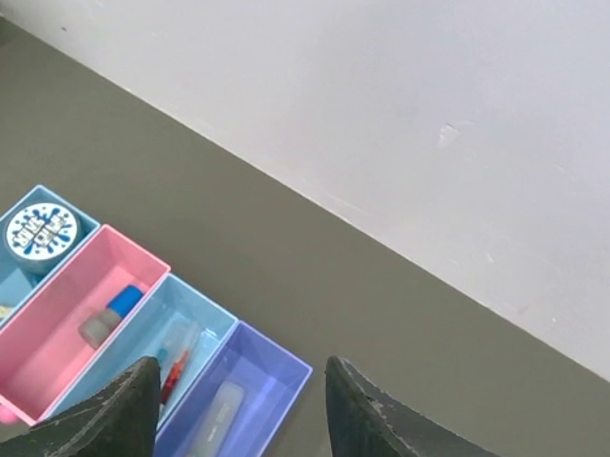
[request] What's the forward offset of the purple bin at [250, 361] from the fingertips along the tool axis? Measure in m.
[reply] Around 0.186m forward.
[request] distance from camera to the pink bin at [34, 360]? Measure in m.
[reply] Around 0.462m.
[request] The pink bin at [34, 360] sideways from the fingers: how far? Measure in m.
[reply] Just about 0.197m left.
